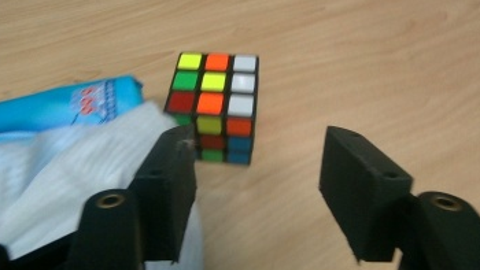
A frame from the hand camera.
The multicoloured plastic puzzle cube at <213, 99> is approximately 5.4 centimeters in width.
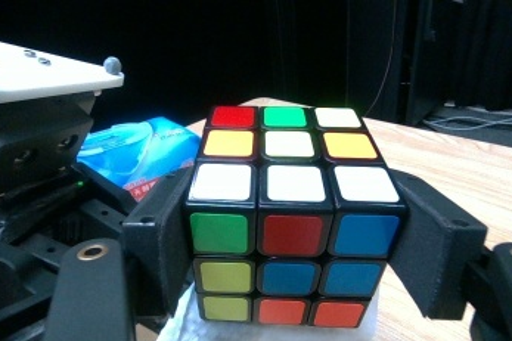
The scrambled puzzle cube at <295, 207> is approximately 4.8 centimeters in width.
